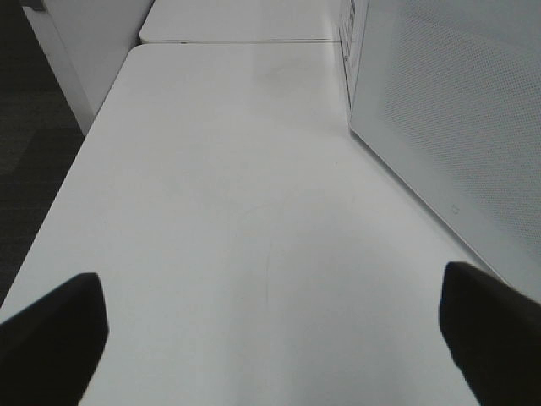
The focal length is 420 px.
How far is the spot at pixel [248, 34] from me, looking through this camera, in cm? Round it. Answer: 73 cm
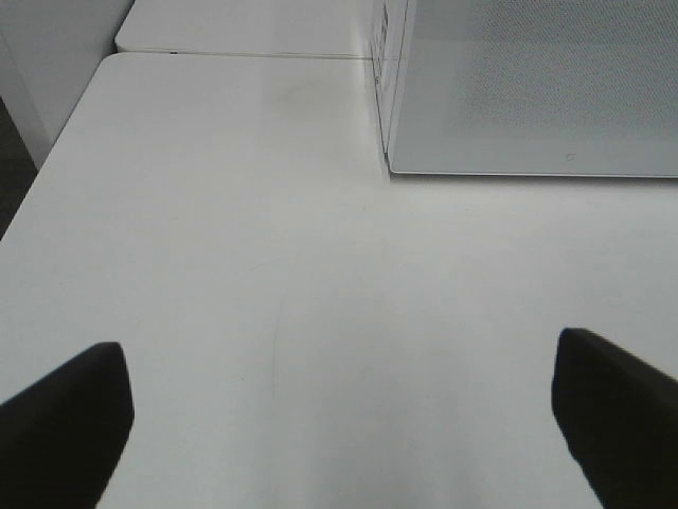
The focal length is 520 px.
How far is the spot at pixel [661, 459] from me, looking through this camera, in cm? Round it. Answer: 9 cm
